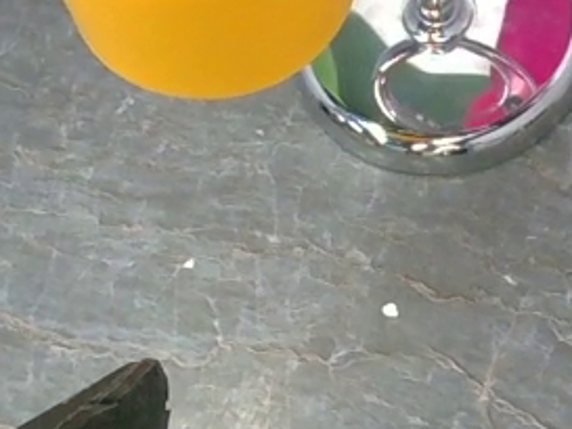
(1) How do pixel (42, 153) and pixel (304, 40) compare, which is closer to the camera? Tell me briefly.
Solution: Of the two, pixel (42, 153) and pixel (304, 40), the one nearest the camera is pixel (304, 40).
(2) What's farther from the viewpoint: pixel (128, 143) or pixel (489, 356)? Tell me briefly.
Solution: Of the two, pixel (128, 143) and pixel (489, 356), the farther is pixel (128, 143).
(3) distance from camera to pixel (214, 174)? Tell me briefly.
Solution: The depth of pixel (214, 174) is 0.448 m.
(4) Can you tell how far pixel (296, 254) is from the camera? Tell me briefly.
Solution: Looking through the camera, pixel (296, 254) is about 0.423 m away.
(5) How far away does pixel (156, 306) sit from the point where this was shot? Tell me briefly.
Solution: In this image, the depth of pixel (156, 306) is roughly 0.430 m.
